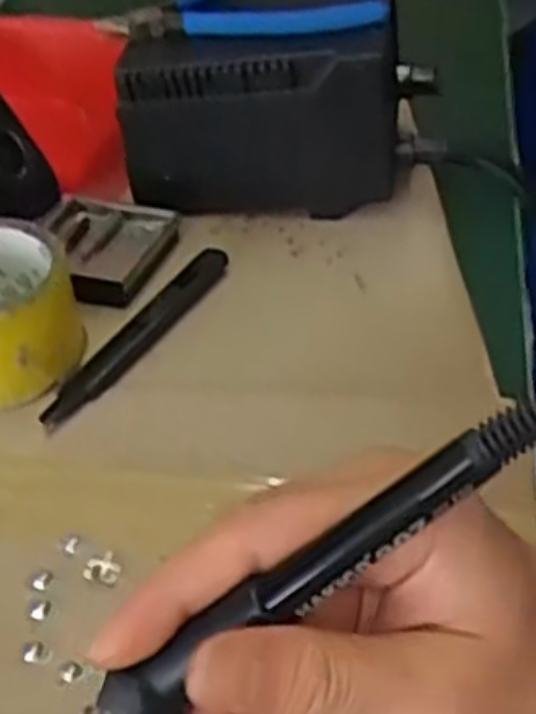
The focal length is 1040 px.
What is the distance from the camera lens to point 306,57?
1.692 feet

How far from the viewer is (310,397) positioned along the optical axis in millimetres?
441

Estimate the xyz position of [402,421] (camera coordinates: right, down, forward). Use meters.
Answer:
(0.056, 0.027, 0.431)

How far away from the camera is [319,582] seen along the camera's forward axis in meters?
0.245

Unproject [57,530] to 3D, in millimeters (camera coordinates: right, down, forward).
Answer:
(-81, 67, 392)

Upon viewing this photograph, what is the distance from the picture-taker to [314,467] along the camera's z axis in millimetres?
415

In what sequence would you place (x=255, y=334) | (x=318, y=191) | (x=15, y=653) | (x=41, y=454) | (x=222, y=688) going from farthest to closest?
1. (x=318, y=191)
2. (x=255, y=334)
3. (x=41, y=454)
4. (x=15, y=653)
5. (x=222, y=688)

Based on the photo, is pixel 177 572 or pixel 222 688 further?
pixel 177 572

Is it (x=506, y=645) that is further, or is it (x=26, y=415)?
(x=26, y=415)

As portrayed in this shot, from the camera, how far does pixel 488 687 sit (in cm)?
25.5

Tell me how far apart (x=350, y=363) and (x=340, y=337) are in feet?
0.064

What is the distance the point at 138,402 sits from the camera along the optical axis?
44.6cm

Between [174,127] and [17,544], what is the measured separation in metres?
0.248

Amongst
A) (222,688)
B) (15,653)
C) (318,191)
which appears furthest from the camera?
(318,191)

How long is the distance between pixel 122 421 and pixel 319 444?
0.277 feet

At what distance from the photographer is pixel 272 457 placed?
0.414 meters

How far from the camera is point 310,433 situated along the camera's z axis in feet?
1.390

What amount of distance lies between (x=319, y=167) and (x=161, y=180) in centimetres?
9.1

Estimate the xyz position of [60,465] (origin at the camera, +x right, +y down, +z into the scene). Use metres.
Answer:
(-0.084, 0.044, 0.418)

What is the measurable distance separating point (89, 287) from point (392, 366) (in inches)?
6.00

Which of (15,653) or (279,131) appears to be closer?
(15,653)

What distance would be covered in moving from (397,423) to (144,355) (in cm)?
12.1

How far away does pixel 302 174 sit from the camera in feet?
1.776
